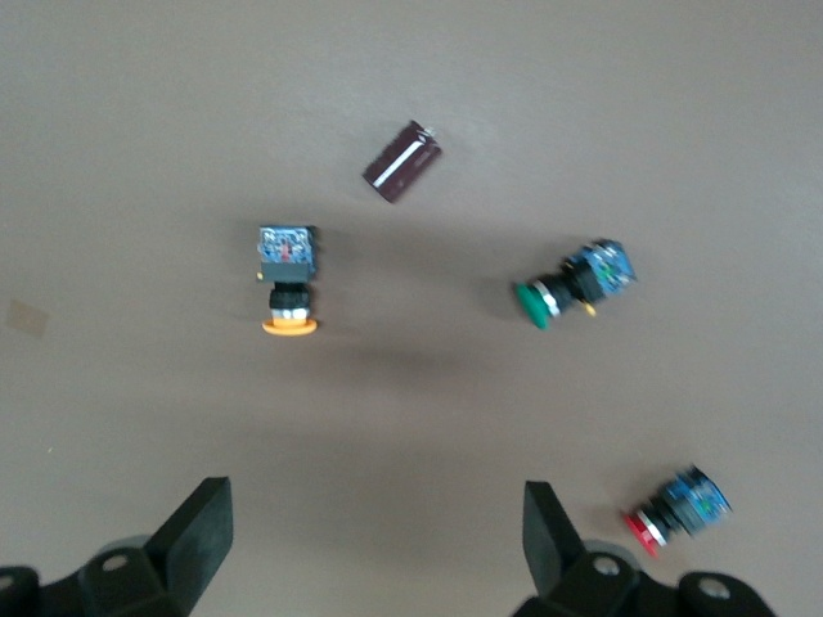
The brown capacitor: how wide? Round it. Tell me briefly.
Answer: The width across the brown capacitor works out to 0.03 m.
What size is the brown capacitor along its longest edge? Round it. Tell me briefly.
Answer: Based on the photo, the length of the brown capacitor is estimated at 0.05 m.
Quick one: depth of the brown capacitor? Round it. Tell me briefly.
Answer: The brown capacitor appears at a camera distance of 0.33 m.
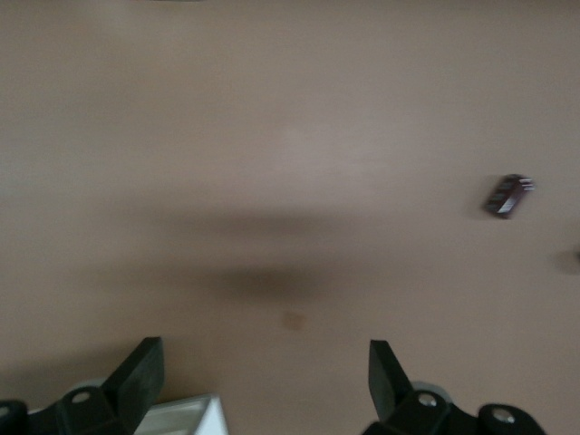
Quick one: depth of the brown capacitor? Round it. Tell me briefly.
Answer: The brown capacitor appears at a camera distance of 0.42 m.
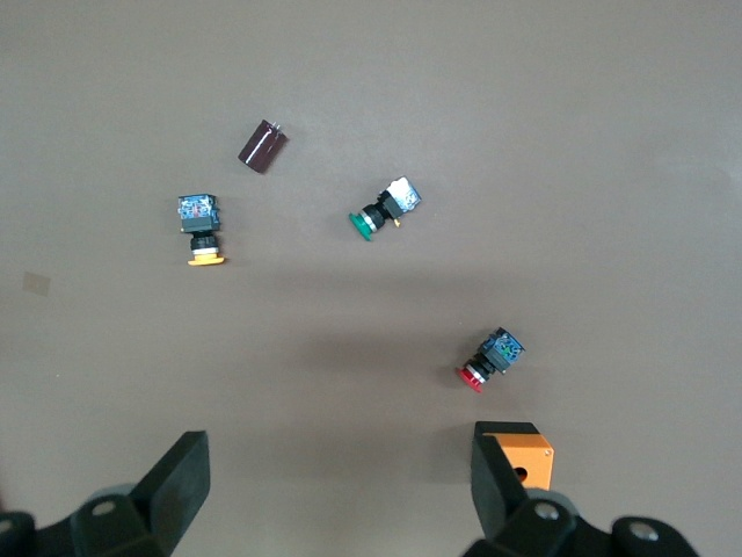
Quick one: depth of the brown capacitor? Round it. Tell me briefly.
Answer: The brown capacitor appears at a camera distance of 0.49 m.
